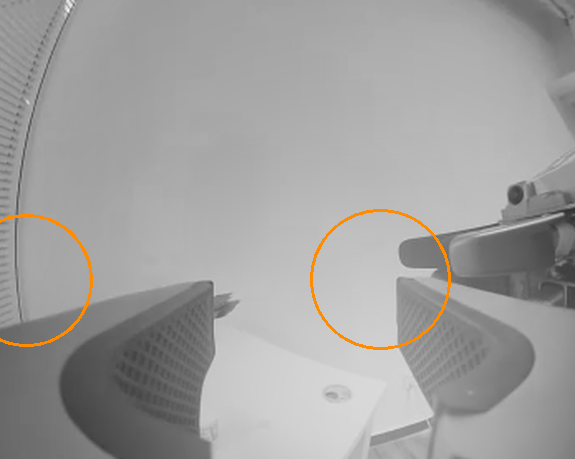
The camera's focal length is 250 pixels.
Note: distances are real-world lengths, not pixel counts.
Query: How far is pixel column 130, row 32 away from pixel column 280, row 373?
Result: about 129.8 centimetres
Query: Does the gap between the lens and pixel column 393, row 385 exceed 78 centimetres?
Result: yes
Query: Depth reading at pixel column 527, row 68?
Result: about 99.2 centimetres
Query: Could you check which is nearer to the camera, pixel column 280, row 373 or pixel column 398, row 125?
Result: pixel column 280, row 373
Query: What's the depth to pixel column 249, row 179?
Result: about 87.7 centimetres
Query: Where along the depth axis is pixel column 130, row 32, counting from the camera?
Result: about 74.6 centimetres
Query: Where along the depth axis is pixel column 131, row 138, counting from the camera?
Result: about 80.4 centimetres
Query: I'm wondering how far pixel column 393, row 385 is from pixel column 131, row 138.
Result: about 144.1 centimetres
